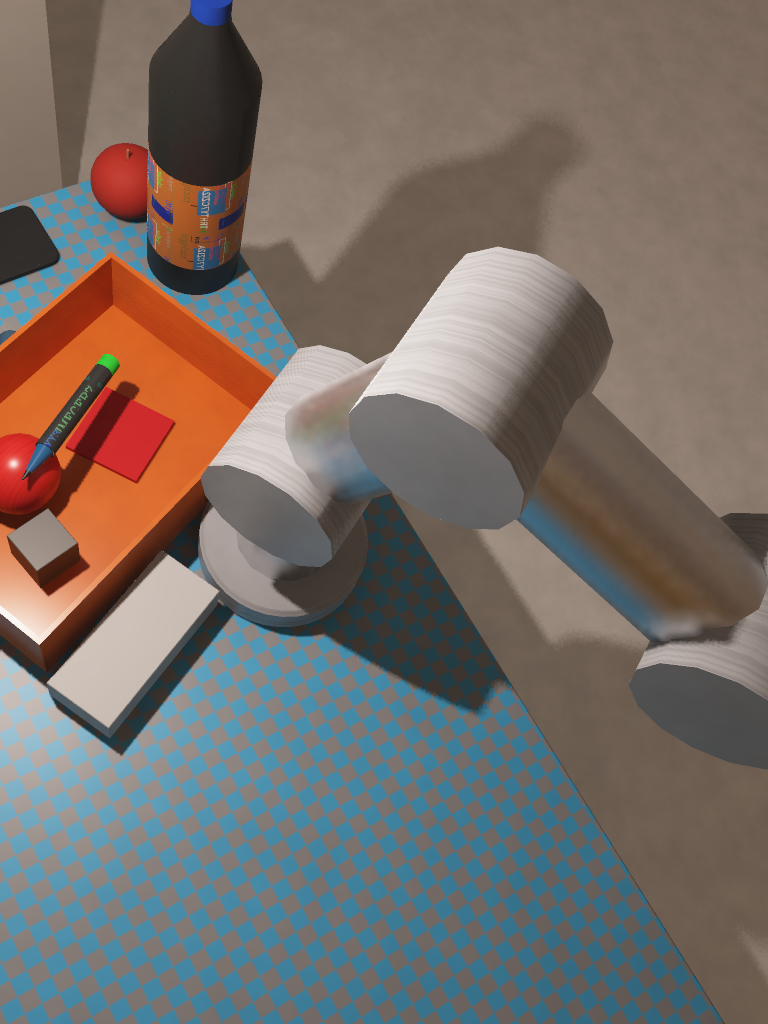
Prompt: distance from camera to the marker at column 72, row 412? (Unit: inches) A rough figure will do.
Response: around 35 in

Prompt: distance from camera to the tile at column 120, row 434? (Unit: inches) A rough figure will do.
Response: around 38 in

Prompt: distance from camera to the block at column 133, row 643? (Unit: inches) A rough figure will do.
Response: around 34 in

Prompt: The block at column 133, row 643, length end to end? (Unit: inches) A rough figure will do.
Response: around 6 in

